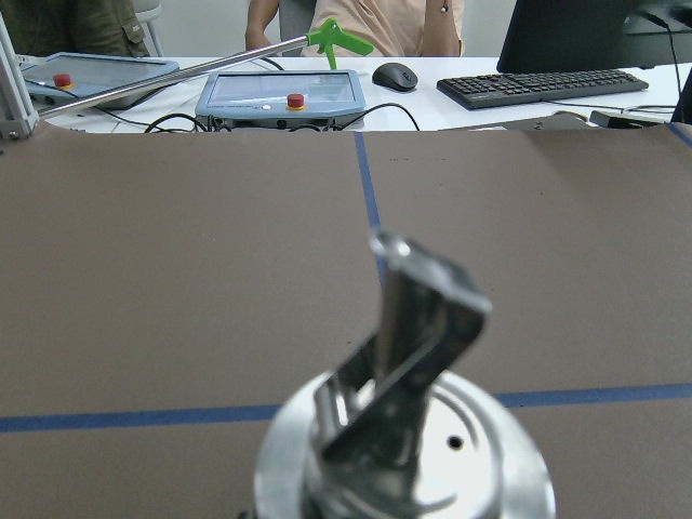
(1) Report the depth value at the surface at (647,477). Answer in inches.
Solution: About 10.4 in
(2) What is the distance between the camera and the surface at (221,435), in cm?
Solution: About 27.8 cm
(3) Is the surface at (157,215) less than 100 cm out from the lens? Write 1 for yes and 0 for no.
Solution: 1
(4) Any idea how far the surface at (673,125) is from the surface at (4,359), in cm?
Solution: About 75.1 cm
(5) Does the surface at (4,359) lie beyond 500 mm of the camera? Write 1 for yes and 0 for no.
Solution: 0
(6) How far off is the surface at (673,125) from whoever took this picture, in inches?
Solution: About 25.2 in
